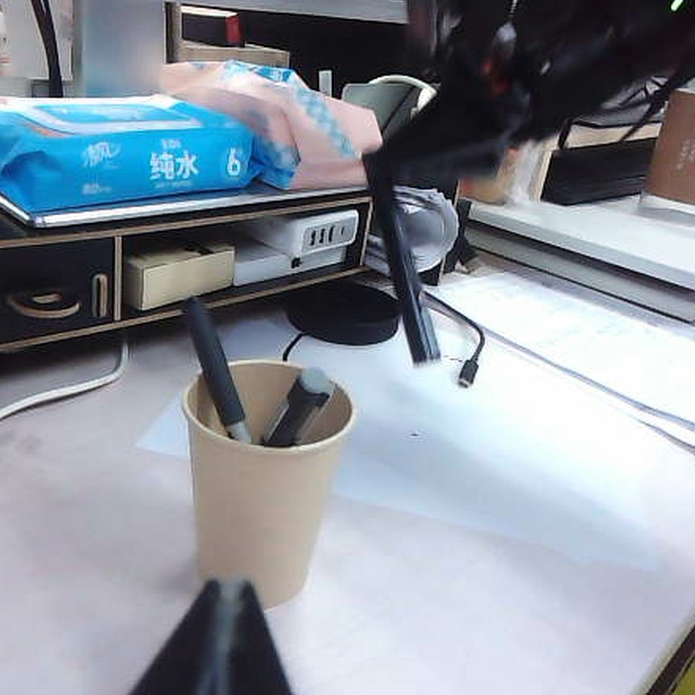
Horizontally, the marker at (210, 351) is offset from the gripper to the left.
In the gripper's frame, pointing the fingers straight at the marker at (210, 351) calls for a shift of 3.0 cm to the left and 7.6 cm down.
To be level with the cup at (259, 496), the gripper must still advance 15.7 cm.
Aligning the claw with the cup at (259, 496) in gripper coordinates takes 1.0 cm to the left and 12.7 cm down.
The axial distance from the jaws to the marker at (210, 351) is 18.6 cm.
